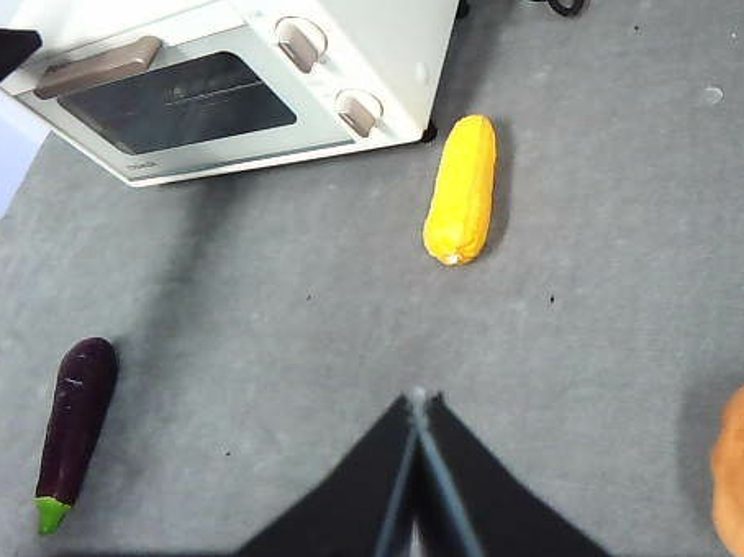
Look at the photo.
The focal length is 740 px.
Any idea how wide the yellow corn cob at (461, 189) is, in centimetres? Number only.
4.5
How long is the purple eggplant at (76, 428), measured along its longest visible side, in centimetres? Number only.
16.2
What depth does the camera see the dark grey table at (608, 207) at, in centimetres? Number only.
50.7
